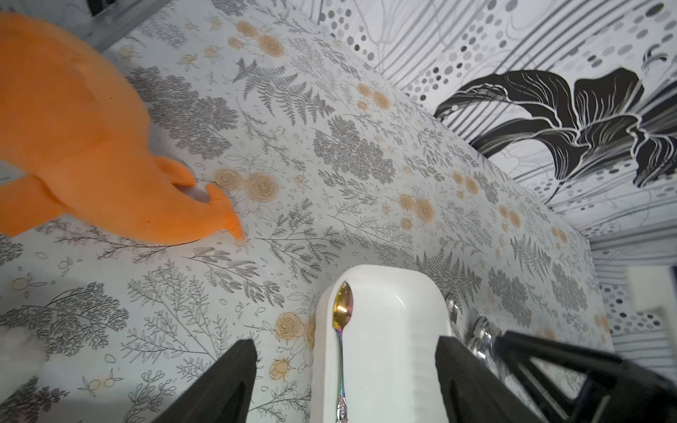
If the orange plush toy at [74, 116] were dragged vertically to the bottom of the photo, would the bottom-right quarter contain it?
no
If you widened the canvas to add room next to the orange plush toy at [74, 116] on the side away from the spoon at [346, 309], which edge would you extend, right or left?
left
